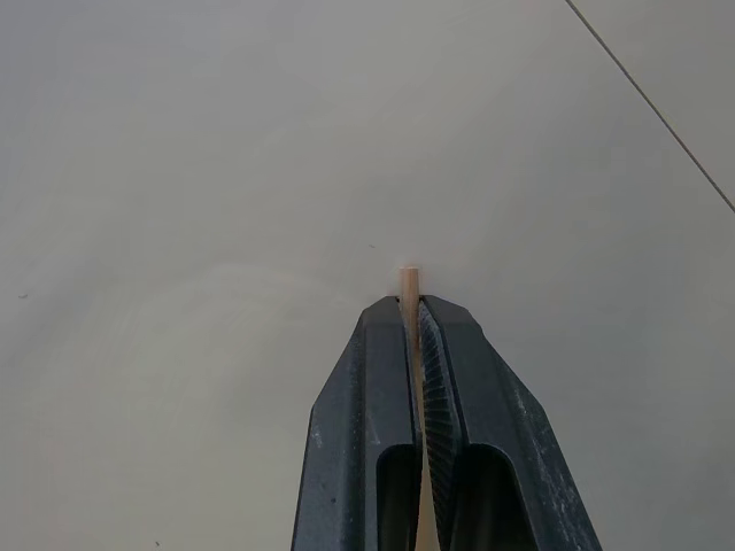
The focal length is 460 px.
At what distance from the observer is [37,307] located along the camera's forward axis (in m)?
0.095

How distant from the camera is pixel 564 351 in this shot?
0.346 ft

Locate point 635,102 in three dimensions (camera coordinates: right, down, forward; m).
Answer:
(0.069, -0.045, 0.115)

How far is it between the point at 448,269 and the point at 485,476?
0.051 m

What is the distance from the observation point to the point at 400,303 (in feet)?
0.341

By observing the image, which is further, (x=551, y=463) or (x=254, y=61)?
(x=254, y=61)

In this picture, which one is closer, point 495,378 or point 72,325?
point 495,378

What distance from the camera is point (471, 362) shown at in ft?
0.237

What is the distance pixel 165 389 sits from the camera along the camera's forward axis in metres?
0.097

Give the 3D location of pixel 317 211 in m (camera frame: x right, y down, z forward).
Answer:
(-0.011, -0.014, 0.101)

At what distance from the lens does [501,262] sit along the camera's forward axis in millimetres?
105

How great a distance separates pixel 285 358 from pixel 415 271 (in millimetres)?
35

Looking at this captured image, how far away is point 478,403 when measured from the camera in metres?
0.066

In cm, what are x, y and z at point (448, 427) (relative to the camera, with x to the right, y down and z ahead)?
(1.2, 2.2, 6.6)

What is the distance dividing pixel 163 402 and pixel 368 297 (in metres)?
0.049

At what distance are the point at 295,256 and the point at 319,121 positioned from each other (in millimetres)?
31

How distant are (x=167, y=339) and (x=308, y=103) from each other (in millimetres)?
61

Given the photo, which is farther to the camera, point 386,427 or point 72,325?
point 72,325

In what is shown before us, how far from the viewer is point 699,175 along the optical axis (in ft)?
0.383

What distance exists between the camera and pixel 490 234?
0.105m
